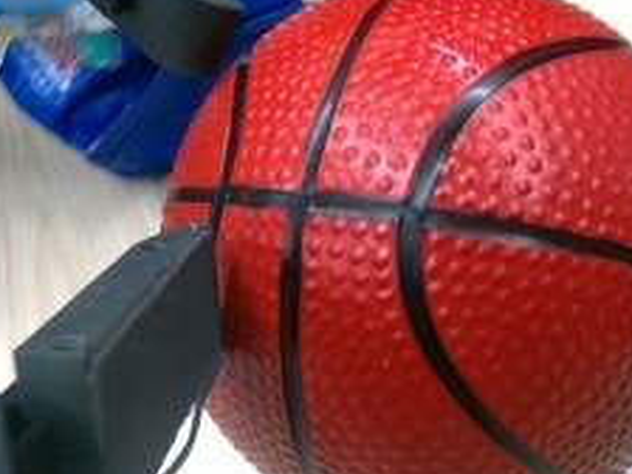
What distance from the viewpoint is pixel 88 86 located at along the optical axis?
0.737 feet

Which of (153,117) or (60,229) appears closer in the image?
(153,117)

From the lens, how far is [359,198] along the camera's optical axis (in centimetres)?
8.5

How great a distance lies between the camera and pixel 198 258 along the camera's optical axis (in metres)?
0.086

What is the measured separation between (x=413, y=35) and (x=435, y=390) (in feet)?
0.183

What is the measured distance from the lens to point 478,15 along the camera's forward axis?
0.091m

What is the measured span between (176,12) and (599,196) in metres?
0.085

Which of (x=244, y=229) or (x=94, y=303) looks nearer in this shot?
(x=94, y=303)

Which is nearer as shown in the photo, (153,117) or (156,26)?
(156,26)

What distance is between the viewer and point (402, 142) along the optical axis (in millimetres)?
84

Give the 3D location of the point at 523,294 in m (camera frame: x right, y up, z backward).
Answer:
(0.031, -0.009, -0.088)

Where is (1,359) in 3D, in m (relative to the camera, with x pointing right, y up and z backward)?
(-0.113, -0.044, -0.242)

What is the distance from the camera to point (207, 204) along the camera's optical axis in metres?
0.099

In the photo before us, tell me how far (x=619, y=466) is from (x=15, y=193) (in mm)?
278

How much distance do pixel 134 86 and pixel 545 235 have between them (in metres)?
0.190

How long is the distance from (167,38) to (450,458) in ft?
0.313

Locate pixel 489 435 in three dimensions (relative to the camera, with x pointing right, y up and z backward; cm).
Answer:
(2.9, -3.3, -10.0)

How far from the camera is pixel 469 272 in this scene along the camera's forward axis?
8.5 cm

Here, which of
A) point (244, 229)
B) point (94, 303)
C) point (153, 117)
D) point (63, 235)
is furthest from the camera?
point (63, 235)

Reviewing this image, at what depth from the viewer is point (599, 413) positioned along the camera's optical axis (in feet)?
0.335

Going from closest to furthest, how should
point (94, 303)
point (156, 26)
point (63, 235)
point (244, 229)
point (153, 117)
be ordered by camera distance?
point (94, 303) < point (244, 229) < point (156, 26) < point (153, 117) < point (63, 235)

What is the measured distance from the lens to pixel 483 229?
79mm

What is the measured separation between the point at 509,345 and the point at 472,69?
0.142 feet
